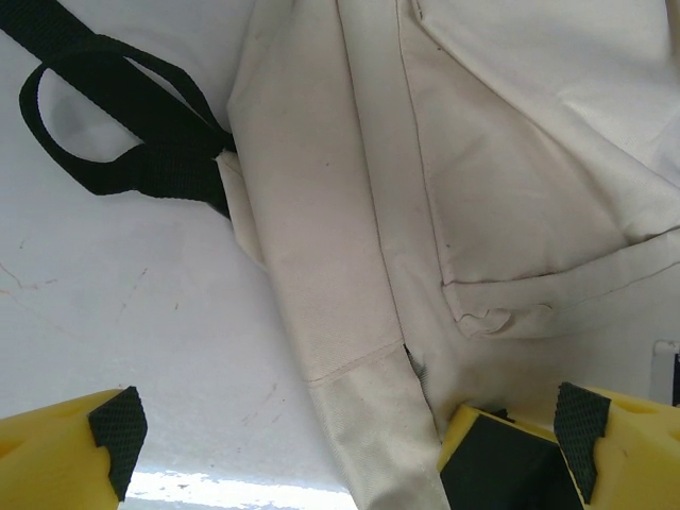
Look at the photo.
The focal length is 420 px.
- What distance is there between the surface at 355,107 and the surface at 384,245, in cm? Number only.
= 6.6
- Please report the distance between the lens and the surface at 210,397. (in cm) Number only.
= 20.9
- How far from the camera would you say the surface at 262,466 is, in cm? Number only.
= 22.0
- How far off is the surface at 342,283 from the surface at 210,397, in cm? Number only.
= 8.9
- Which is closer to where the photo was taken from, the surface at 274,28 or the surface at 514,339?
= surface at 274,28
